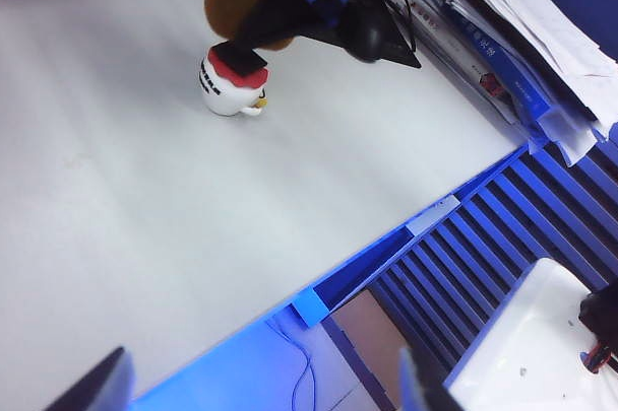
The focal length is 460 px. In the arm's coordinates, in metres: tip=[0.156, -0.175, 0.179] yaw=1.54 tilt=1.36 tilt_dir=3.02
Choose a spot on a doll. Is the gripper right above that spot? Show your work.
Doll: at (234, 82)
Where the gripper would land: below the picture
Offset right in the picture: about -0.007 m
Offset up in the picture: about 0.272 m
Picture right, in the arm's axes = (cos(yaw), sin(yaw)) = (cos(1.54), sin(1.54)) = (0.031, 1.000)
Picture up, in the arm's axes = (-sin(yaw), cos(yaw)) = (-1.000, 0.031)
Move = offset right * picture right + offset up * picture up = -0.007 * (0.031, 1.000) + 0.272 * (-1.000, 0.031) = (-0.272, 0.001) m
Target = tip + move = (0.156, -0.175) + (-0.272, 0.001) = (-0.116, -0.174) m
Length of the move = sqrt((-0.272)^2 + 0.001^2) = 0.272 m
Lined up (within 0.02 m)? 0.272 >= 0.02, so no
